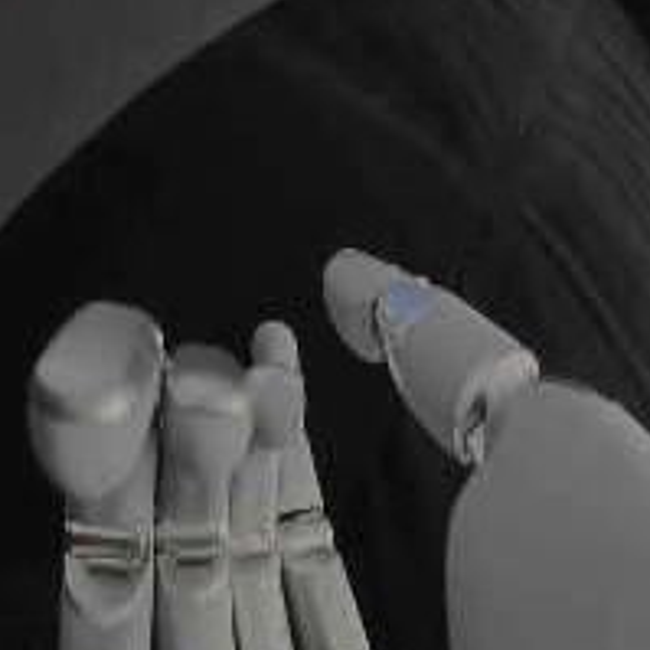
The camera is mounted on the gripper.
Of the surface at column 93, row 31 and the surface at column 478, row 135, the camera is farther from the surface at column 478, row 135.
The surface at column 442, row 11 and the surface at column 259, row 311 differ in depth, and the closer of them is the surface at column 259, row 311.
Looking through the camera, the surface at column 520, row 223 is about 90.0 cm away.
